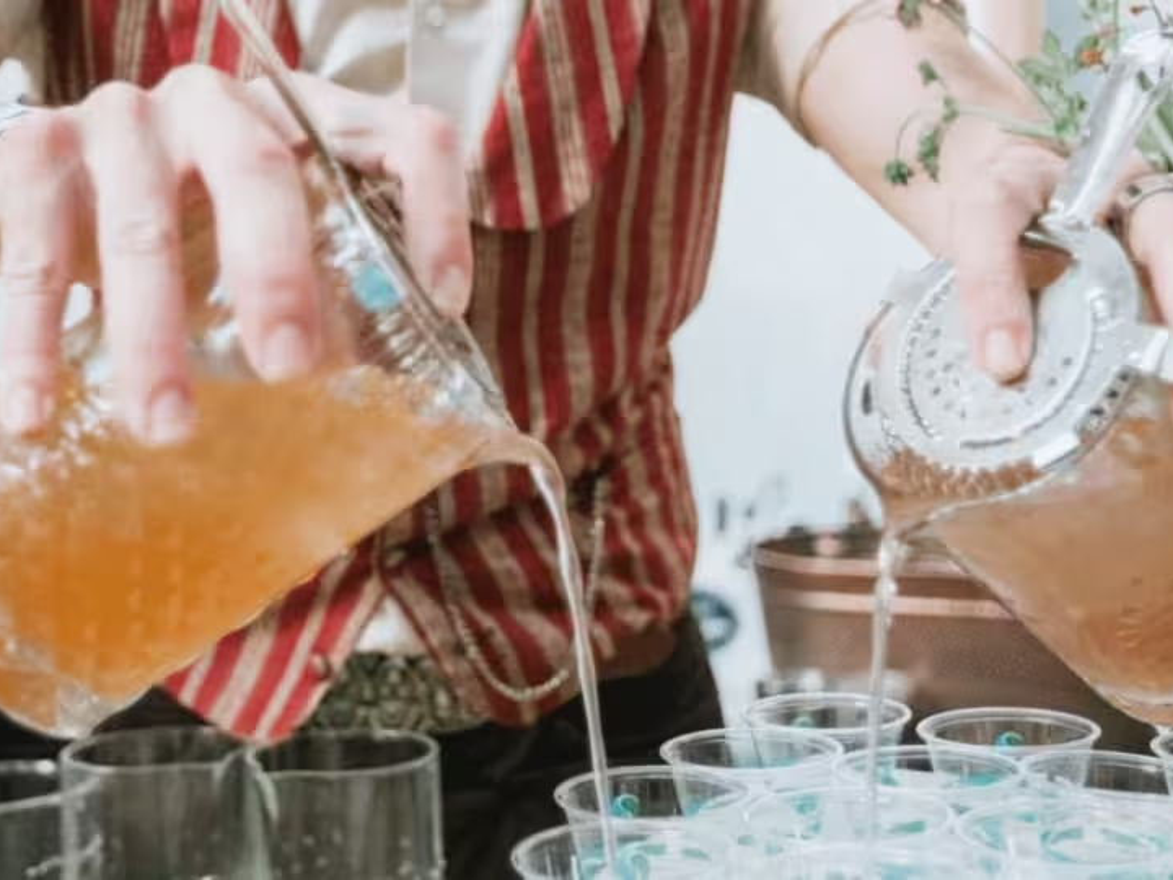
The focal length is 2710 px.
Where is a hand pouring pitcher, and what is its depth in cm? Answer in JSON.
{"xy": [196, 512], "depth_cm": 66.2}
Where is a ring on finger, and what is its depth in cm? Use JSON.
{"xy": [1144, 196], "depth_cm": 67.9}
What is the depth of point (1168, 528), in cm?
67.7
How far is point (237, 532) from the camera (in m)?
0.667
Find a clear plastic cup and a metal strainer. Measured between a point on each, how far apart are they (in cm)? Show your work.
Clear plastic cup: at (846, 817), depth ≈ 80.3 cm
Metal strainer: at (1071, 331), depth ≈ 65.6 cm
Difference in the image plane ≈ 14.3 cm
Depth difference = 80.3 − 65.6 = 14.7 cm
Distance = √(difference in the image plane² + depth difference²) = √(14.3² + 14.7²) = 20.5 cm
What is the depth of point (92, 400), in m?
0.659
